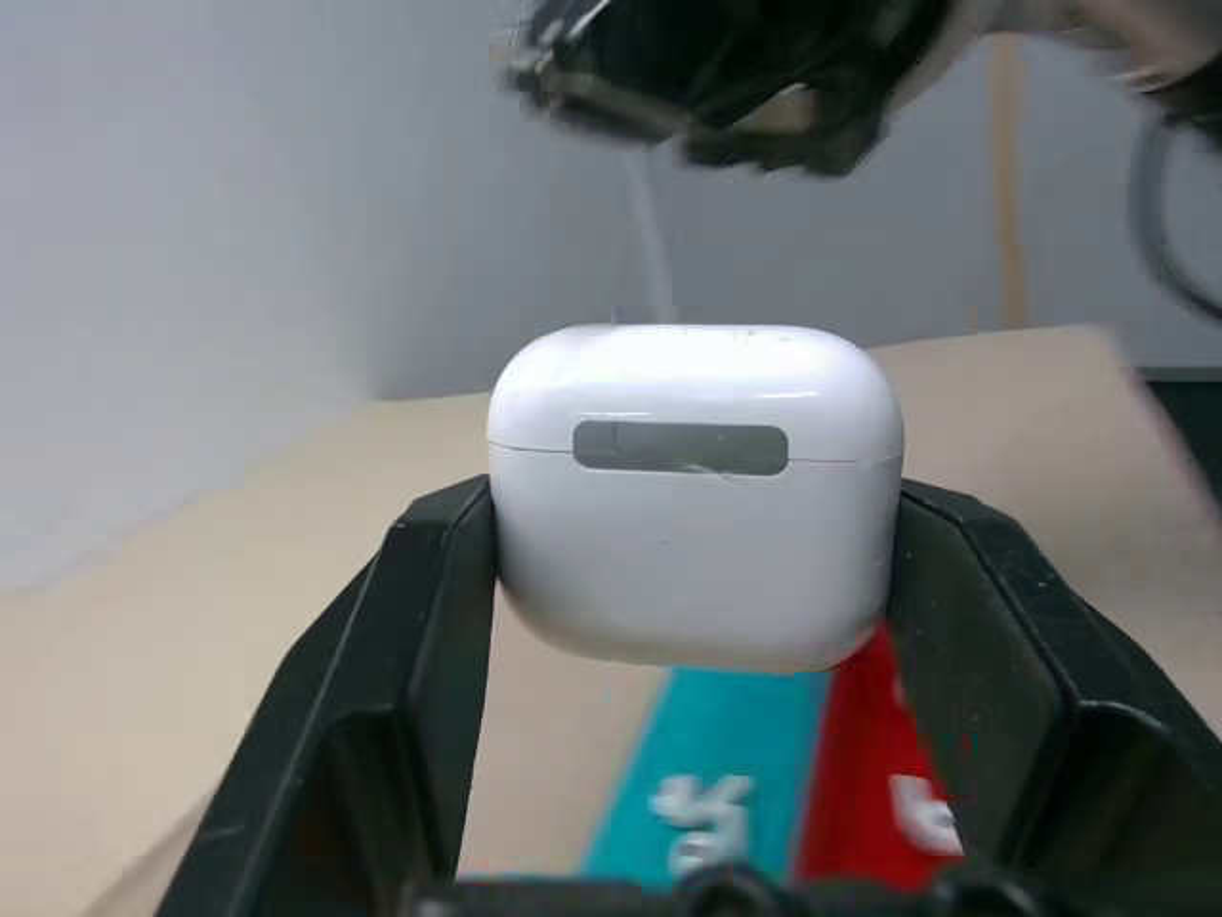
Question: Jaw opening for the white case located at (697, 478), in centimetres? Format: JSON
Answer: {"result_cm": 4.7}

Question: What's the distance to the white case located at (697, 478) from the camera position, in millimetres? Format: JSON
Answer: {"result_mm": 87}

